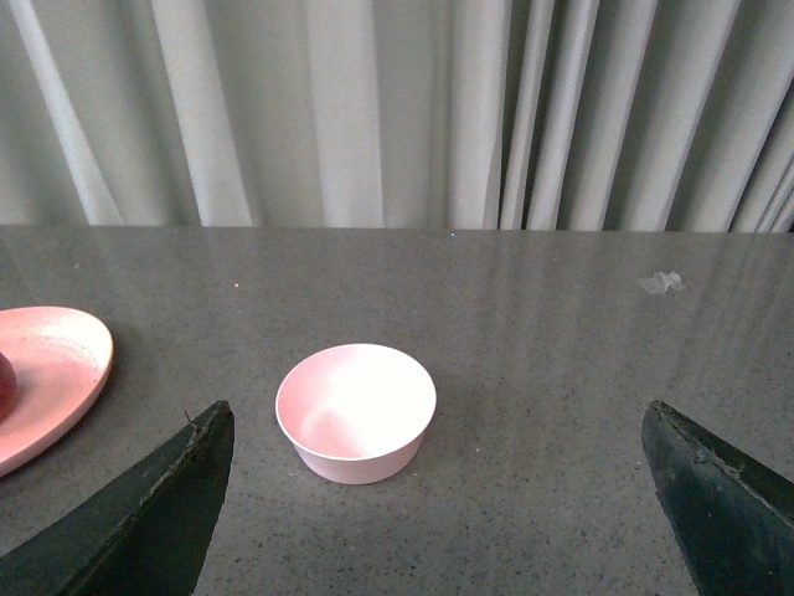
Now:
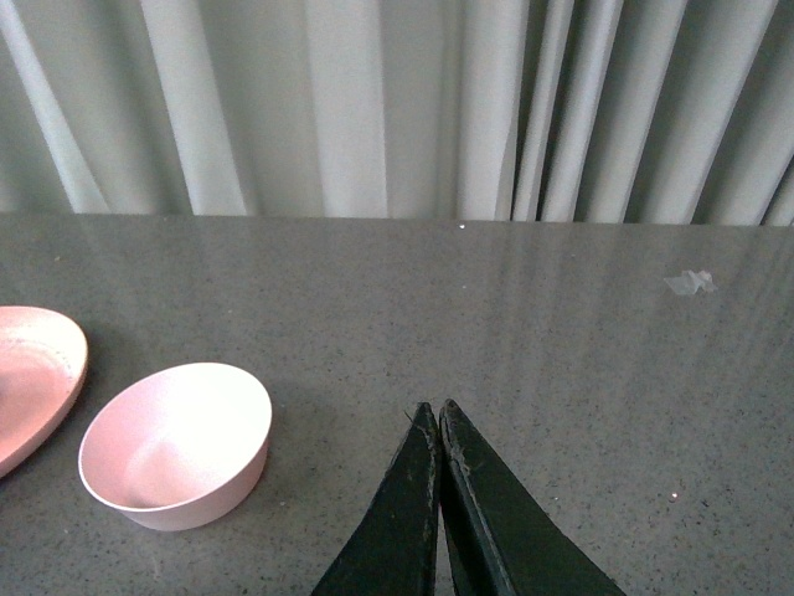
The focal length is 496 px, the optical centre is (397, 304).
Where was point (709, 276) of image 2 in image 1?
[678, 277]
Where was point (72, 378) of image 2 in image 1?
[98, 369]
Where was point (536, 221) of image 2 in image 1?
[521, 229]
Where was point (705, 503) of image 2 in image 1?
hidden
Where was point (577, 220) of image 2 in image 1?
[559, 228]
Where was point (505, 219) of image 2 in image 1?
[493, 227]
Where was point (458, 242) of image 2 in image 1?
[449, 249]
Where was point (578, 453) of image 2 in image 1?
[555, 430]
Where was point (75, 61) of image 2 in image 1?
[95, 85]
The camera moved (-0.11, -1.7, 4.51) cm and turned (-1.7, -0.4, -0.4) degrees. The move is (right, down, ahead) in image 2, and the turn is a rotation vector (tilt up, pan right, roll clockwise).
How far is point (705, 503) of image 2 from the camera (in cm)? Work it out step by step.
Same point in image 1: hidden, so can't triangulate
Estimated depth ≈ 31.9 cm
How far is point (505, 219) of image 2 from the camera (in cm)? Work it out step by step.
Same point in image 1: (493, 227)
Lens distortion: small
With the camera's turn undone = (493, 227) rotated by (1.7, 0.4, 0.4) degrees = (498, 212)
Parallax in x = 498 − 505 = -7 px, too small to triangulate
Estimated depth ≈ 66.1 cm
